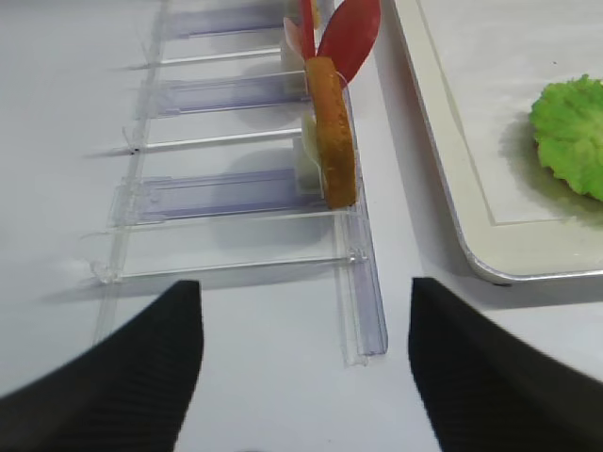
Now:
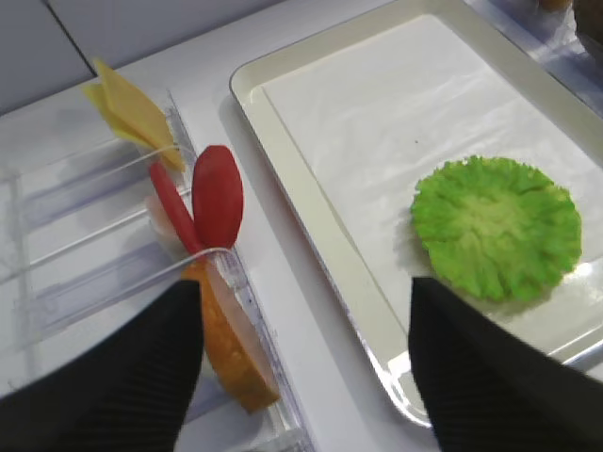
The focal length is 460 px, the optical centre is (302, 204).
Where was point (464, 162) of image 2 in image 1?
[602, 82]
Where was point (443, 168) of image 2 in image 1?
[578, 80]
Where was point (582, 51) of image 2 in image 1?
out of view
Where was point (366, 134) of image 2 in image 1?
[505, 43]
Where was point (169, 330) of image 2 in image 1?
on the gripper
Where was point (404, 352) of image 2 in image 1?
[480, 223]
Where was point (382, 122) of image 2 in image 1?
[525, 38]
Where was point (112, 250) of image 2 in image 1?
[234, 72]
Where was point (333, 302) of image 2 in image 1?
[422, 167]
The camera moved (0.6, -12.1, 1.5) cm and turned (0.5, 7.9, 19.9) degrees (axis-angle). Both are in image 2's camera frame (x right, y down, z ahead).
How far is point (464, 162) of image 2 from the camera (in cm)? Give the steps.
Match in image 1: (602, 82)
Lens distortion: small
Without the rotation = (602, 82) rotated by (-0.5, -7.9, -19.9) degrees = (466, 17)
Disparity in y = 17 - 162 = -145 px
Pixels from centre = 17 - 204 = -187 px
Depth = (focal length × move down - pixels from centre × move ahead) / disparity = (460 × (-12.1) - (-187) × 1.5) / (-145) = (-5566 - (-280.5)) / (-145) = -5285.5 / (-145) = 36.5 cm
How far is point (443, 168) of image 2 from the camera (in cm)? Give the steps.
Match in image 1: (578, 80)
Lens distortion: small
Without the rotation = (578, 80) rotated by (-0.5, -7.9, -19.9) degrees = (446, 21)
Disparity in y = 21 - 168 = -147 px
Pixels from centre = 21 - 204 = -183 px
Depth = (focal length × move down - pixels from centre × move ahead) / disparity = (460 × (-12.1) - (-183) × 1.5) / (-147) = (-5566 - (-274.5)) / (-147) = -5291.5 / (-147) = 36.0 cm
